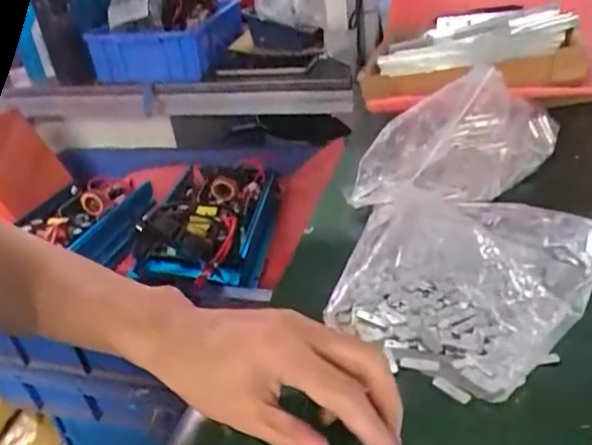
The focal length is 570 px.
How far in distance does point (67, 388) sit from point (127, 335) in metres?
0.687

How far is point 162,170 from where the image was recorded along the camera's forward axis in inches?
39.67

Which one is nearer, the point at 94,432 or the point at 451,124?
the point at 451,124

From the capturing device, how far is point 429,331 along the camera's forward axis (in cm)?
40.5

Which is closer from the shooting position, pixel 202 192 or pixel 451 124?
pixel 451 124

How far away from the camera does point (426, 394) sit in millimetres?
357

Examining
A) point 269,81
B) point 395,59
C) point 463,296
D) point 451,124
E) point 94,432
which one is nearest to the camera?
point 463,296

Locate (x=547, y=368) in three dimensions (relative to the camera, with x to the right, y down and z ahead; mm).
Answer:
(160, 94, 363)

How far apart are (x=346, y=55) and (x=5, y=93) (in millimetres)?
596

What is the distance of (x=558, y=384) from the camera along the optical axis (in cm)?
35.6

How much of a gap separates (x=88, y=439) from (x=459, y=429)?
3.105ft

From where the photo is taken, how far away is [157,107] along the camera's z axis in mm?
894

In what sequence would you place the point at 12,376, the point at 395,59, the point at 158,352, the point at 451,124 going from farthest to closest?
1. the point at 12,376
2. the point at 395,59
3. the point at 451,124
4. the point at 158,352

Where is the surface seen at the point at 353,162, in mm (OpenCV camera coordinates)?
(92, -95, 905)

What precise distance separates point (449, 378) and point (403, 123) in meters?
0.253

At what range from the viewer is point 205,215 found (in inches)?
29.30

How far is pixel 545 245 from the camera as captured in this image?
1.415ft

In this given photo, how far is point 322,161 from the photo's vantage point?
0.959 m

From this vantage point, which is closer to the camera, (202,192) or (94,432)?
(202,192)

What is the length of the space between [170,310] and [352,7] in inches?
19.95

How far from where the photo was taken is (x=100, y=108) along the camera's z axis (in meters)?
0.917

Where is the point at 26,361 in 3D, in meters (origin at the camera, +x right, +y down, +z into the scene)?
(-0.433, 0.224, 0.925)

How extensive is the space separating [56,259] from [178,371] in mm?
130
